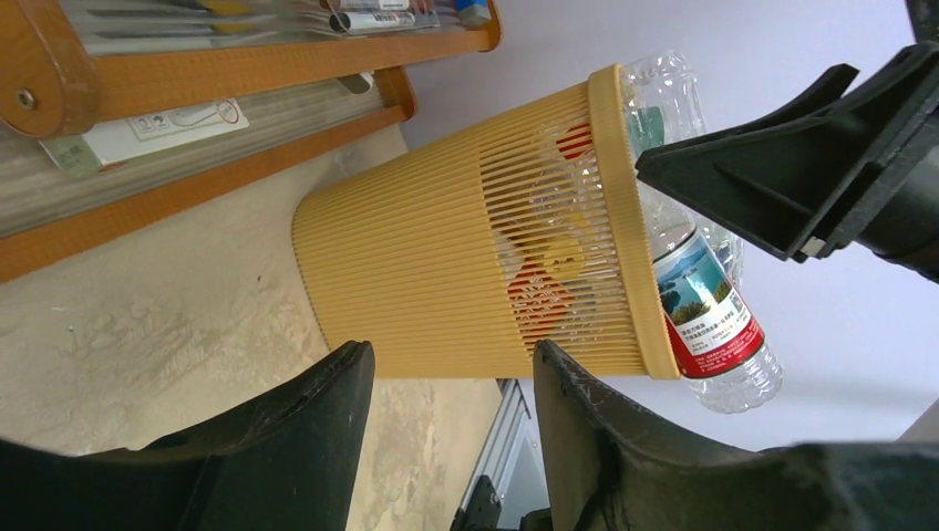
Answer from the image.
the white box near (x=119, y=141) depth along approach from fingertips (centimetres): 14.3
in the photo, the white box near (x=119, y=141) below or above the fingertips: above
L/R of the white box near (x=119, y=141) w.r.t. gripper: left
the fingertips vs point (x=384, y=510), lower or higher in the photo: higher
